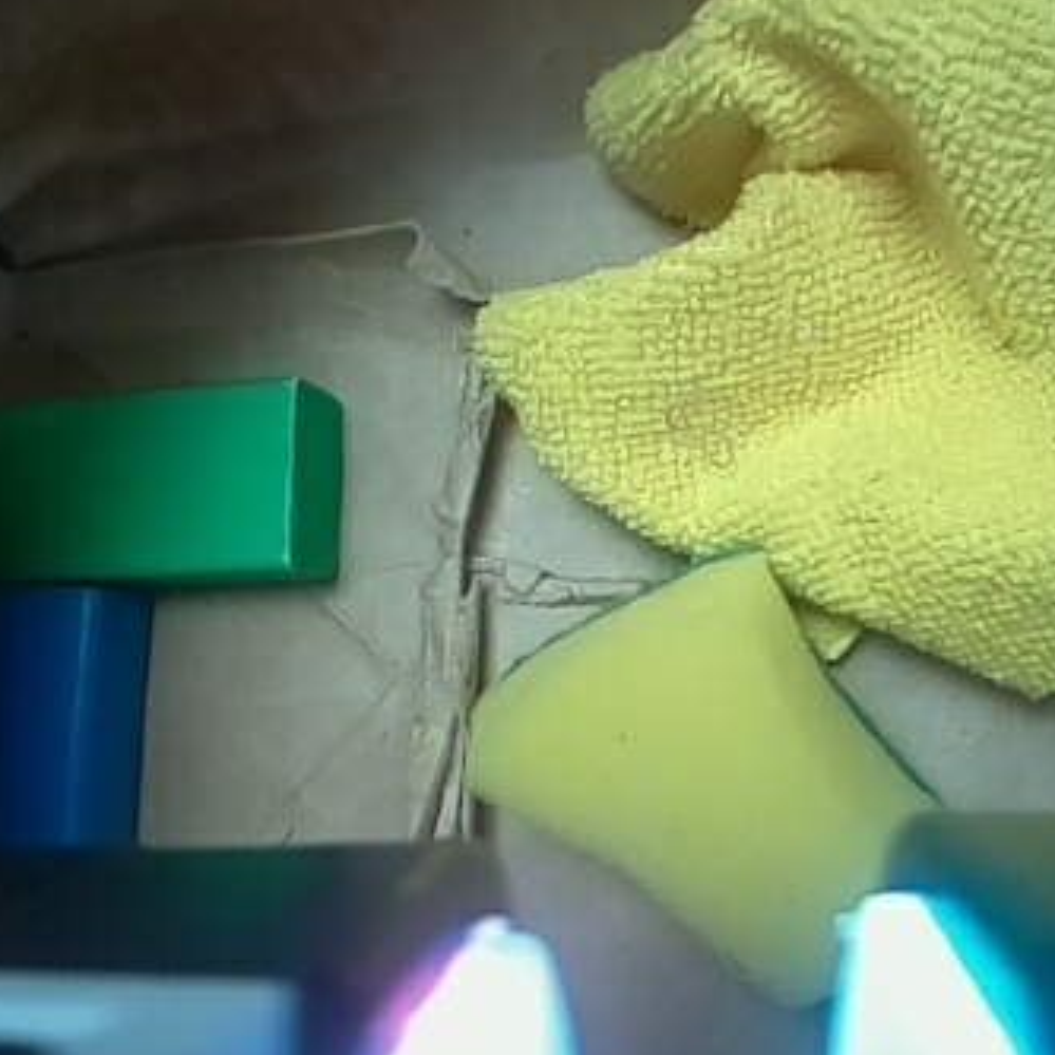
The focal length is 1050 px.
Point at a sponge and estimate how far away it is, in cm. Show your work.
Pixel: (676, 736)
Endpoints: (634, 875), (800, 635)
Size in the image = sqrt((800 - 634)^2 + (875 - 635)^2) = 292 px
Actual size: about 3.7 cm
Depth = focal length * actual size / size in the image = 1050 * 3.7 / 292 = 13.3 cm
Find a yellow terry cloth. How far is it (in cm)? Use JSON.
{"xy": [923, 369], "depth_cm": 13.9}
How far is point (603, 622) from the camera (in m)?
0.139
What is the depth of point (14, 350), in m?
0.181
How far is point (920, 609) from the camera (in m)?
0.131
